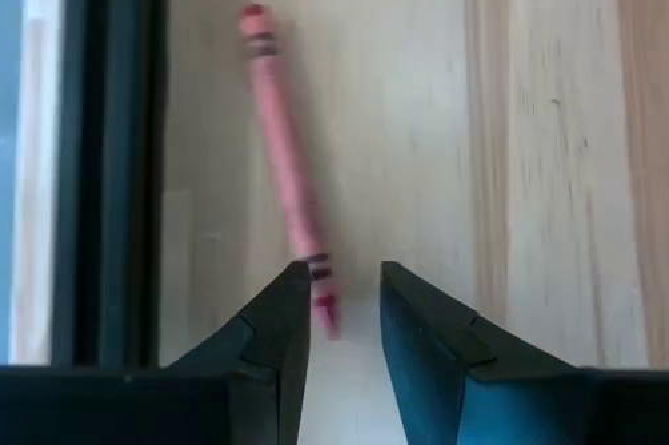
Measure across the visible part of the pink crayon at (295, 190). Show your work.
Actual span: about 8.9 cm
Opposite edges: (252, 2), (329, 338)
Span in the image = sqrt((329 - 252)^2 + (338 - 2)^2) = 345 px
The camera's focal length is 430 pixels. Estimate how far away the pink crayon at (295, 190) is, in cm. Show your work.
Distance from the camera = focal length * actual span / span in the image = 430 * 8.9 / 345 = 11.1 cm
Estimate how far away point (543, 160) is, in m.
0.11
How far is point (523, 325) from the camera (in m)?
0.11
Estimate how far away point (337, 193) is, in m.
0.12
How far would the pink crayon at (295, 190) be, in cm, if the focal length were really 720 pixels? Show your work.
Distance from the camera = focal length * actual span / span in the image = 720 * 8.9 / 345 = 18.6 cm
